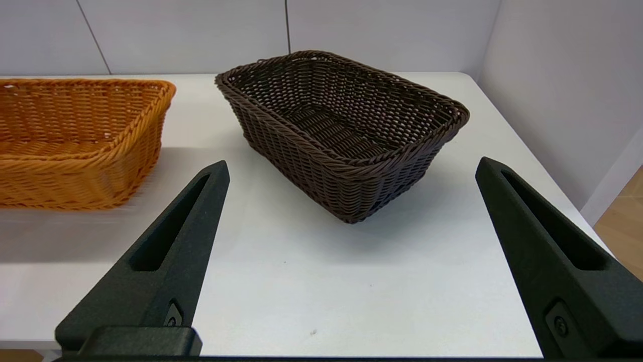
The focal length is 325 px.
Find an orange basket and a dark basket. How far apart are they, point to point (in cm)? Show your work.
Orange basket: pixel (76, 136), depth ≈ 47.1 cm
Dark basket: pixel (341, 121), depth ≈ 49.9 cm
Gap in the image plane ≈ 39.2 cm
Depth gap = 49.9 - 47.1 = 2.8 cm
Straight-line distance = sqrt(gap in the image plane^2 + depth gap^2) = sqrt(39.2^2 + 2.8^2) = 39.3 cm
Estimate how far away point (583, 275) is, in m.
0.07
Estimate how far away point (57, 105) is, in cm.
45.1
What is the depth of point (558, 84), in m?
0.43
